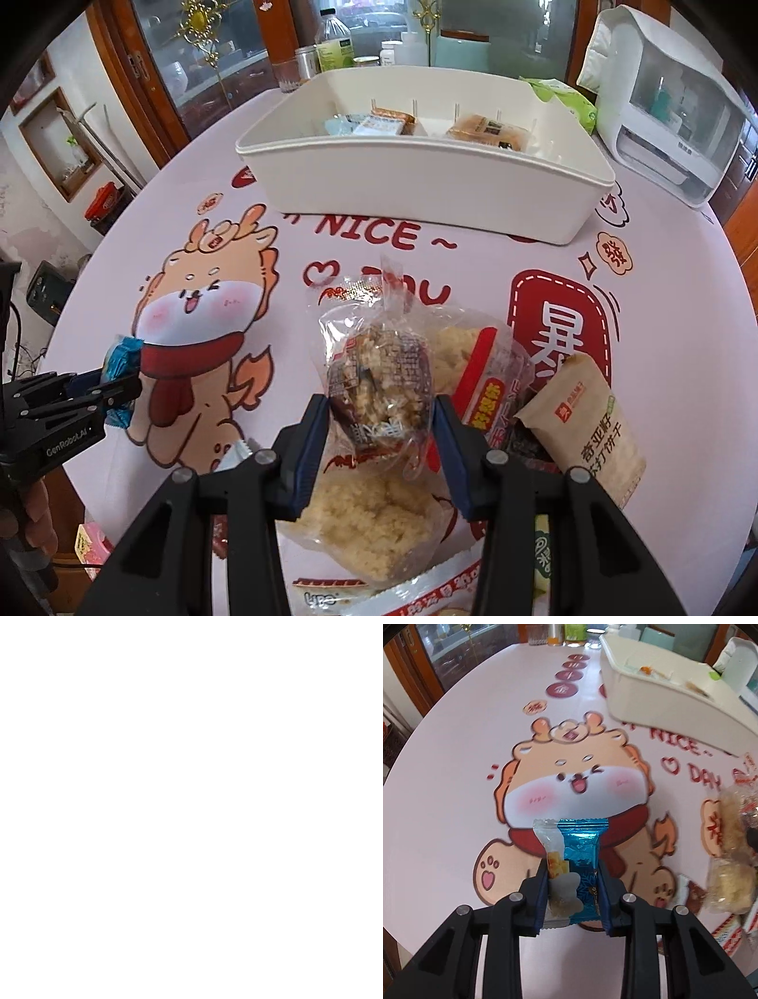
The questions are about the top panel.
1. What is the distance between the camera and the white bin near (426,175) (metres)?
Depth: 0.193 m.
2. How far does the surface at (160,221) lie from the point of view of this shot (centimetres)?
Looks like 30.5 cm.
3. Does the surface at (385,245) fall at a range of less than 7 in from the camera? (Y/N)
N
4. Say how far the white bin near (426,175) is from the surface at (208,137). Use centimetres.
Looks like 53.2 cm.
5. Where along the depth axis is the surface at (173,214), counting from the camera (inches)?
Approximately 12.1 in.
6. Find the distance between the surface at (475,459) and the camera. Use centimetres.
About 7.9 cm from the camera.
